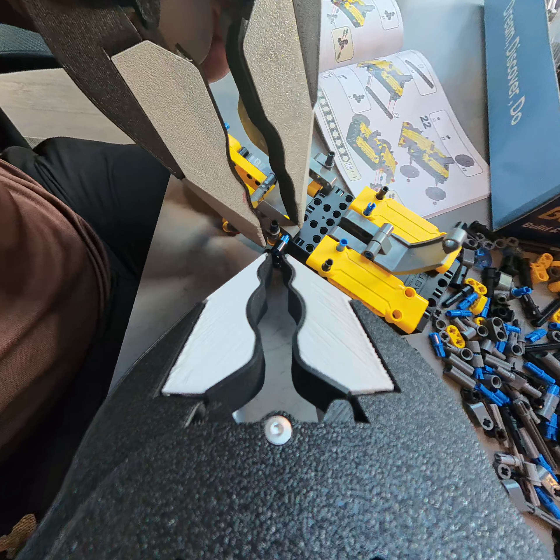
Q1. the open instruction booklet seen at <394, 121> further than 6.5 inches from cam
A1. yes

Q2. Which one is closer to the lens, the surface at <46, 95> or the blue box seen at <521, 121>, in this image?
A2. the blue box seen at <521, 121>

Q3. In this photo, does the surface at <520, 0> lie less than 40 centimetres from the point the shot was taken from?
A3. yes

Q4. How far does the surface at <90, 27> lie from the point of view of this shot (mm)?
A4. 70 millimetres

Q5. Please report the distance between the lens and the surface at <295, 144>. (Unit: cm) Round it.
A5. 11 centimetres

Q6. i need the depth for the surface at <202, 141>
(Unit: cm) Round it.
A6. 10 centimetres

